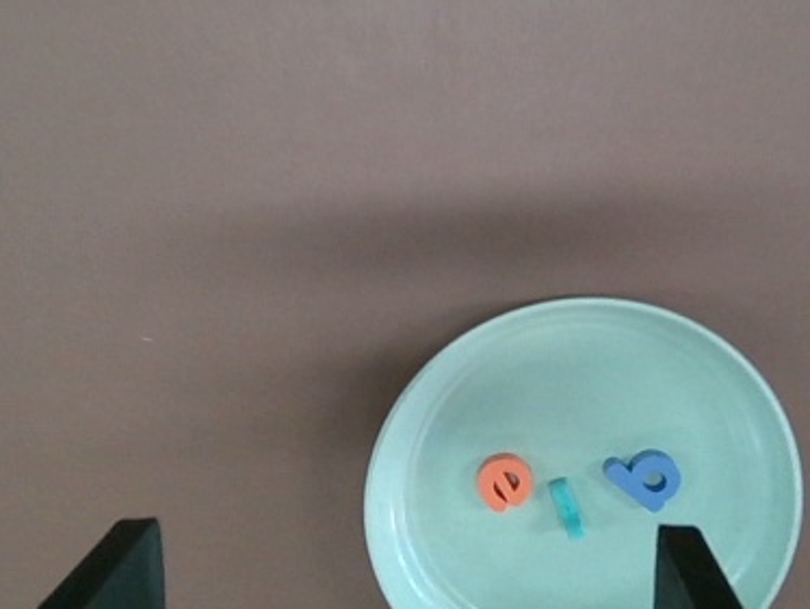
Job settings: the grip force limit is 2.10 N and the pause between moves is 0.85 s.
**Question:** Is the gripper currently to the right of the green plate located at 728,412, so that it must move left?
**Answer:** no

**Question:** How far forward, along the gripper's axis, is the green plate located at 728,412 from the tips of the jaws in centimetres?
**Answer:** 21.2

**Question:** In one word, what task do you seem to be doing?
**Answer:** Picking

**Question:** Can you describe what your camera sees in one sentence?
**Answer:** A pale green plate holding small orange, teal and blue pieces, some shaped like letters, sits on a brownish surface, with dark gripper fingers at the bottom edge.

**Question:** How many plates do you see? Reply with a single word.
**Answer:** One

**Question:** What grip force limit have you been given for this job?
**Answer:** The grip force limit is 2.10 N.

